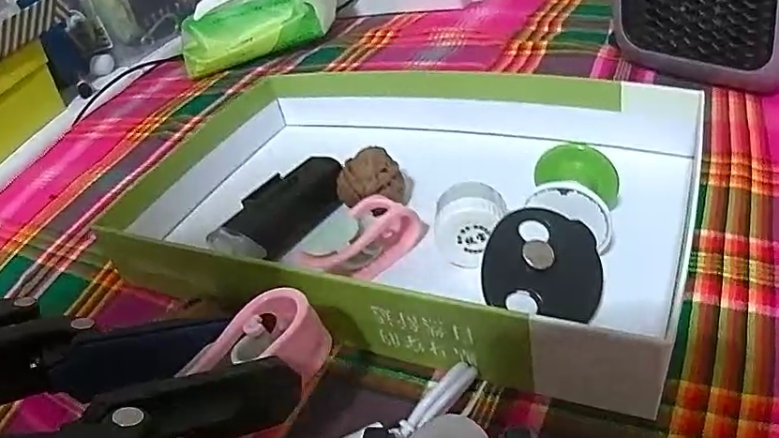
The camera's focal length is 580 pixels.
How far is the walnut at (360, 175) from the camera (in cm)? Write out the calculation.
True size: about 2.7 cm
Edge pixels: (338, 178), (401, 172)
Size in pixels = sqrt((401 - 338)^2 + (178 - 172)^2) = 63 px
Distance from the camera = focal length * true size / size in pixels = 580 * 2.7 / 63 = 24.9 cm
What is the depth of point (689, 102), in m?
0.225
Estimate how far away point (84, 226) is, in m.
0.307
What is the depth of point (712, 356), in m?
0.170
